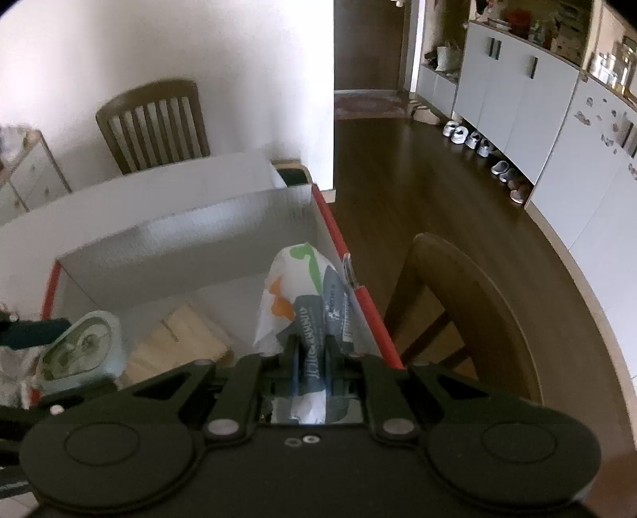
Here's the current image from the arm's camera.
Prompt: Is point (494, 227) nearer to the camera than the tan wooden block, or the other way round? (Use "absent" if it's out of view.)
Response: The tan wooden block

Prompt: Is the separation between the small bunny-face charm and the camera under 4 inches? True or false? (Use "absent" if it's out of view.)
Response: absent

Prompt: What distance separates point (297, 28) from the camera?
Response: Roughly 29.3 inches

